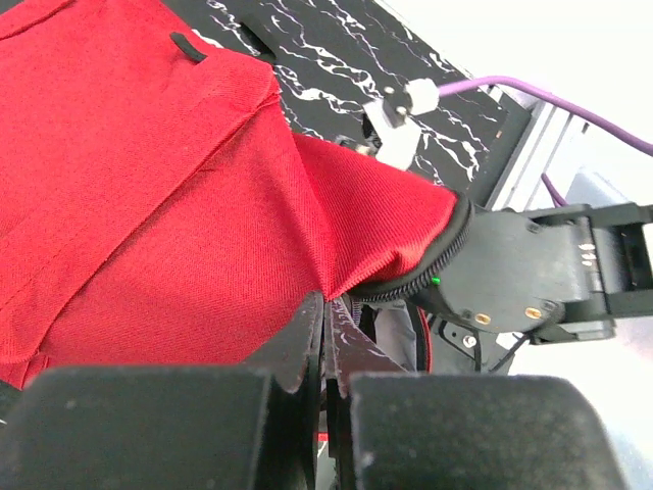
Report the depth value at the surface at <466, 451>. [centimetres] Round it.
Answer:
3 cm
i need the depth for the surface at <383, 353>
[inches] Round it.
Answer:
3 in
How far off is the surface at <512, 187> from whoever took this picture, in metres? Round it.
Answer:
0.54 m
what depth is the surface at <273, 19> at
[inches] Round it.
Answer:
19 in
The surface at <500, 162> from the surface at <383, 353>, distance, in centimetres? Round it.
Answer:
53 cm
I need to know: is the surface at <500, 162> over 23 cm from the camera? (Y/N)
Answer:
Y
